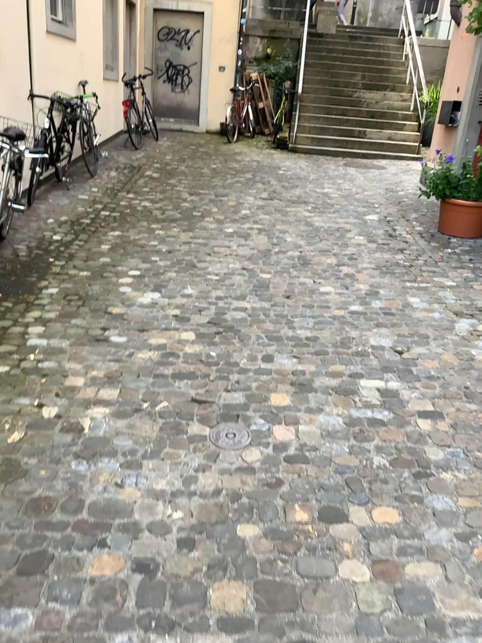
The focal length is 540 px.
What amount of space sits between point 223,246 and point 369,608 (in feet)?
11.4

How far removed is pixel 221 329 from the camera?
3314 millimetres

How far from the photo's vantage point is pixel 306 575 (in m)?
1.76

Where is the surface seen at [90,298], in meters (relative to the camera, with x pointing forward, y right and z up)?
(3.62, -1.01, 0.10)

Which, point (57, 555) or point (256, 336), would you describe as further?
point (256, 336)

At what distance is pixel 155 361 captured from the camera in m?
2.94

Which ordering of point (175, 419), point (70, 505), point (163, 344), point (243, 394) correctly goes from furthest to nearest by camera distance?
point (163, 344)
point (243, 394)
point (175, 419)
point (70, 505)

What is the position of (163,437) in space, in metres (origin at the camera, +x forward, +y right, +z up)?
(2.37, -0.34, -0.54)

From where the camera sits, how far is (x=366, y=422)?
253 cm

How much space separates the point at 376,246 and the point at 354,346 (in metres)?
2.01

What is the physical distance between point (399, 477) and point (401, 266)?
2.63 meters

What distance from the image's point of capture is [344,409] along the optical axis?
262cm

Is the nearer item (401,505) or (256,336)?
(401,505)

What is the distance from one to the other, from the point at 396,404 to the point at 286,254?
221 centimetres

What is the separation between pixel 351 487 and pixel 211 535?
60 cm

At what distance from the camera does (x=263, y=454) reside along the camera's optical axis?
2.29m

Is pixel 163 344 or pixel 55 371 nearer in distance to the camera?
pixel 55 371

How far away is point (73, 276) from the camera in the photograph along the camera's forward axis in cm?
395

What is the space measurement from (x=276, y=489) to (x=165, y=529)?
0.46 m

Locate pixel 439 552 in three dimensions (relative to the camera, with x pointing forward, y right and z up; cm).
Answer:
(187, 69, -83)

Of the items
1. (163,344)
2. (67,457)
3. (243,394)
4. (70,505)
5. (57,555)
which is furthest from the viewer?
(163,344)

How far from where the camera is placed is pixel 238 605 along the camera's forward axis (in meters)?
1.65

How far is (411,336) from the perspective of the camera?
3361mm
